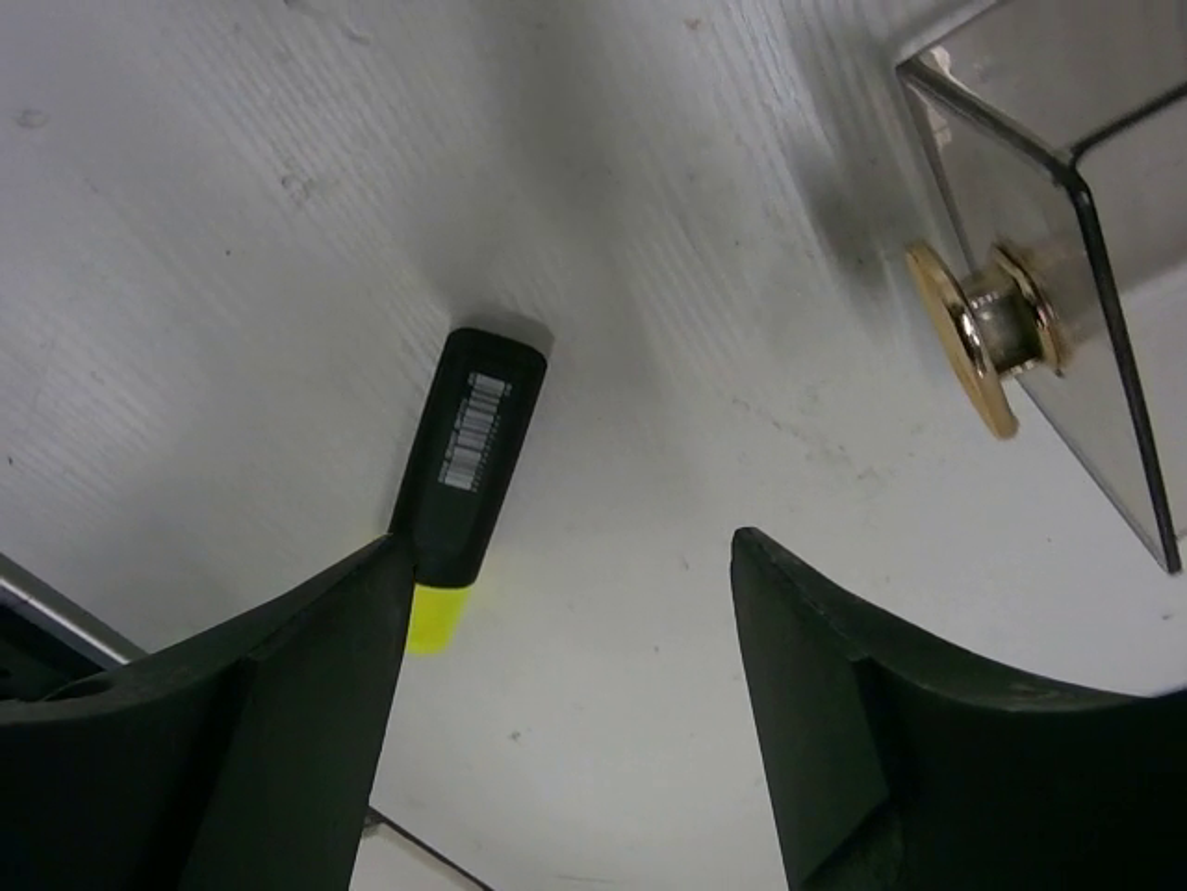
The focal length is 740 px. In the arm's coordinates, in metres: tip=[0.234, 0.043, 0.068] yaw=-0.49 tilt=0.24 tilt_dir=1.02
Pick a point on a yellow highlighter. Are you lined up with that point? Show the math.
Yellow highlighter: at (488, 379)
Spot straight below the gripper: (573, 416)
Error right in the image ~ -0.019 m
Error up in the image ~ 0.018 m
Image right, in the arm's axes = (cos(yaw), sin(yaw)) = (cos(-0.49), sin(-0.49)) = (0.882, -0.471)
Image up, in the arm's axes = (-sin(yaw), cos(yaw)) = (0.471, 0.882)
Move = error right * image right + error up * image up = -0.019 * (0.882, -0.471) + 0.018 * (0.471, 0.882) = (-0.008, 0.025) m
New position = tip + move = (0.234, 0.043) + (-0.008, 0.025) = (0.226, 0.068) m
Distance to move = sqrt((-0.008)**2 + 0.025**2) = 0.026 m
Lined up (within 0.02 m)? 0.026 >= 0.02, so no
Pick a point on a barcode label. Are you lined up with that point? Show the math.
Barcode label: at (475, 426)
Spot straight below the gripper: (573, 416)
Error right in the image ~ -0.023 m
Error up in the image ~ 0.007 m
Image right, in the arm's axes = (cos(yaw), sin(yaw)) = (cos(-0.49), sin(-0.49)) = (0.882, -0.471)
Image up, in the arm's axes = (-sin(yaw), cos(yaw)) = (0.471, 0.882)
Move = error right * image right + error up * image up = -0.023 * (0.882, -0.471) + 0.007 * (0.471, 0.882) = (-0.017, 0.017) m
New position = tip + move = (0.234, 0.043) + (-0.017, 0.017) = (0.217, 0.060) m
Distance to move = sqrt((-0.017)**2 + 0.017**2) = 0.024 m
Lined up (within 0.02 m)? 0.024 >= 0.02, so no
